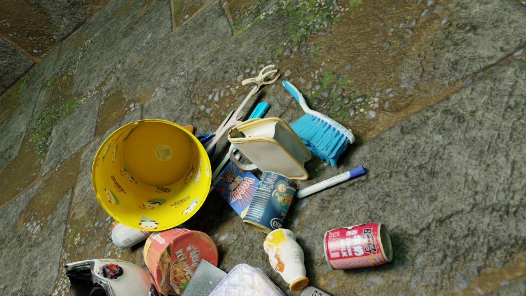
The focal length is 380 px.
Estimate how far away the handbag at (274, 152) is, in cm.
78.0
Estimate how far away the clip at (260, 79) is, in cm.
101.4
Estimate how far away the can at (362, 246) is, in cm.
60.9
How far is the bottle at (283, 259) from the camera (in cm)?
67.0
